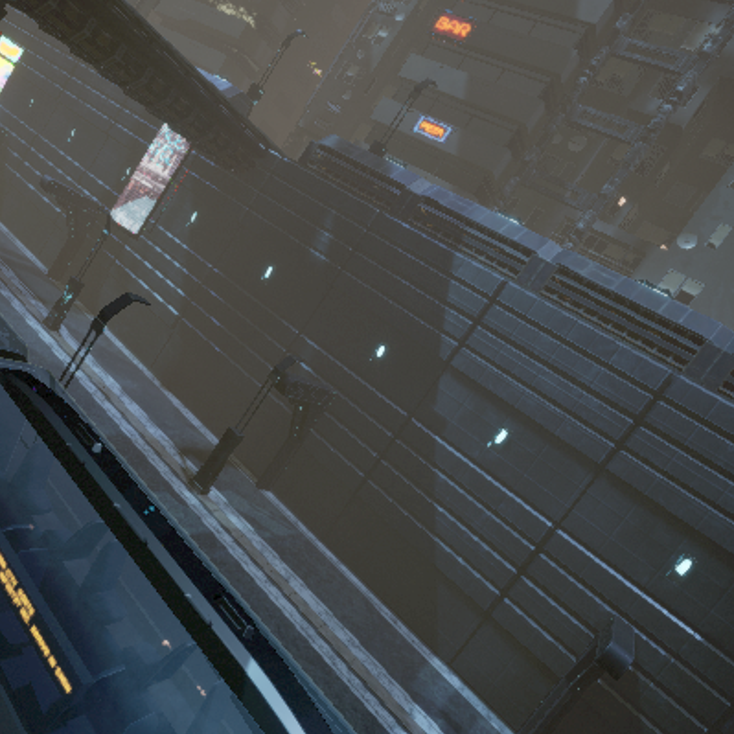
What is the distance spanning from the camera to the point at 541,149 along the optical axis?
33444 millimetres

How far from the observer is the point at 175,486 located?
18911 mm

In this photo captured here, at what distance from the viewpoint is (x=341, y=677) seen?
15710mm

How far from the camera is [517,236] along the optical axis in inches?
888

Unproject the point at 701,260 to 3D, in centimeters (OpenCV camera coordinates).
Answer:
(1623, -533, 3131)

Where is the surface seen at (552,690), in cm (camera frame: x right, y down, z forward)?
(542, 969, 1883)

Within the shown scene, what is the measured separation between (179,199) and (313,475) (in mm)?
15749

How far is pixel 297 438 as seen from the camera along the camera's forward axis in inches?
922

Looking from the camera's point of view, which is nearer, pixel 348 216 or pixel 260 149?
pixel 348 216

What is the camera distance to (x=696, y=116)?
34018 mm

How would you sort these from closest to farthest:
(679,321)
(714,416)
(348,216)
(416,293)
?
(714,416) → (679,321) → (416,293) → (348,216)

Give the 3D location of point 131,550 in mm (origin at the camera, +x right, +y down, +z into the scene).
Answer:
(-2408, 1865, 5768)

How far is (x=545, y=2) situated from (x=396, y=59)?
10.2 metres

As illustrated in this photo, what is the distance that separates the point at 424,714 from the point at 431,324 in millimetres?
12649

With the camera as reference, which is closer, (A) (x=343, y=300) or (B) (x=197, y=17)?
(A) (x=343, y=300)

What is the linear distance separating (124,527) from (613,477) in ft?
56.2

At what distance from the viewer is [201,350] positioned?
26361mm

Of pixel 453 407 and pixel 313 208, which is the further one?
pixel 313 208

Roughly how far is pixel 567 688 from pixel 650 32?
33.5 meters

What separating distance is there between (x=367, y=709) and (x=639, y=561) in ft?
30.7

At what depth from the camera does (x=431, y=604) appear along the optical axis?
20981 millimetres

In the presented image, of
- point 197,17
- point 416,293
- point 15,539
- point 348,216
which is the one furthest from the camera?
point 197,17

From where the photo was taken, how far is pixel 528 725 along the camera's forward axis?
62.0 ft
